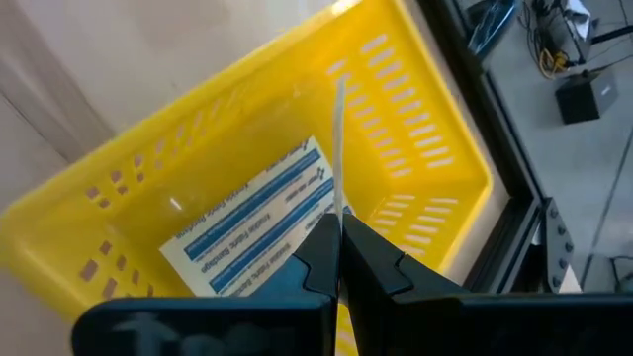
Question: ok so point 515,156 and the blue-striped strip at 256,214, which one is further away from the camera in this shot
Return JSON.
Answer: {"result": "point 515,156"}

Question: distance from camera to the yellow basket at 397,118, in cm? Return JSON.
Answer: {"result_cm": 16.8}

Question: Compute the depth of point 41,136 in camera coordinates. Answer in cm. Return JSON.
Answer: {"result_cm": 11.1}

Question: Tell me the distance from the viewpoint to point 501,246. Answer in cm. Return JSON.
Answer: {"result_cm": 24.7}

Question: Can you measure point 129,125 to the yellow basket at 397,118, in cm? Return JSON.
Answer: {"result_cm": 12.3}

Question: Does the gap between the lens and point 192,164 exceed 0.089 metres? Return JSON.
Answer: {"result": true}

